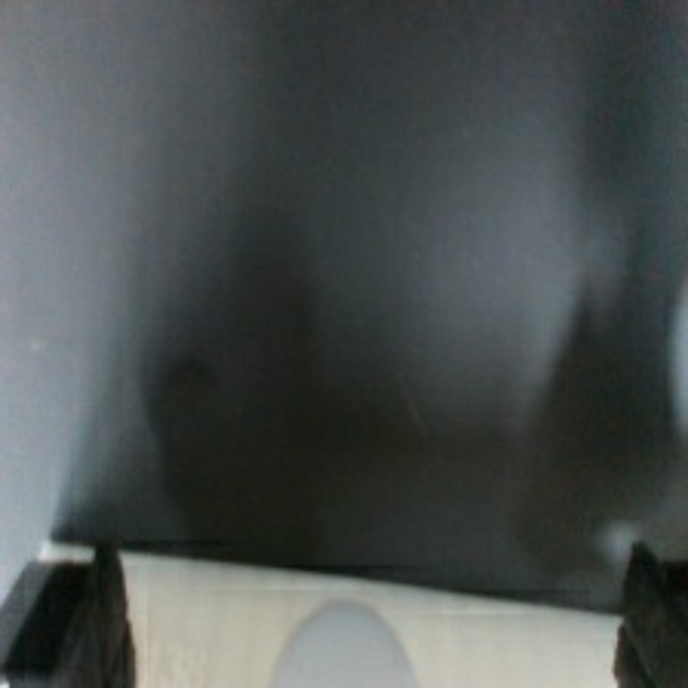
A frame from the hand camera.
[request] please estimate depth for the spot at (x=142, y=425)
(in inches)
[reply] The camera depth at the spot at (x=142, y=425) is 3.3 inches.
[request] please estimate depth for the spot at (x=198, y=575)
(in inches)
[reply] The camera depth at the spot at (x=198, y=575) is 3.3 inches.
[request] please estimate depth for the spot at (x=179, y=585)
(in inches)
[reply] The camera depth at the spot at (x=179, y=585) is 3.3 inches.
